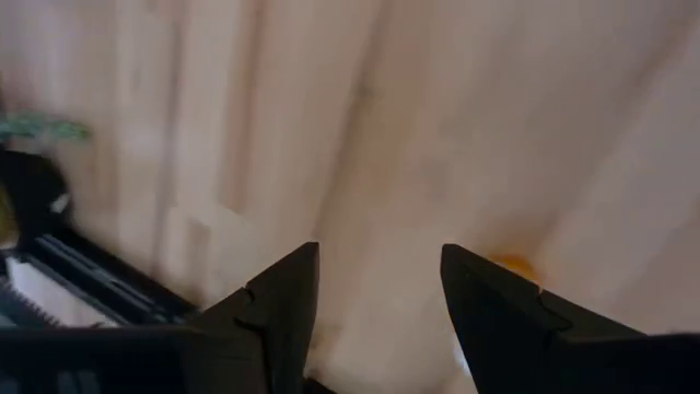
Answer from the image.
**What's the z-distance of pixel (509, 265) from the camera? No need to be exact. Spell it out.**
two hundred twenty-seven millimetres

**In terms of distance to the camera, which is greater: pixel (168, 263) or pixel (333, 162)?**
pixel (168, 263)

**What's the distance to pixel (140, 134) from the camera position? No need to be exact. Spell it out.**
three hundred one millimetres

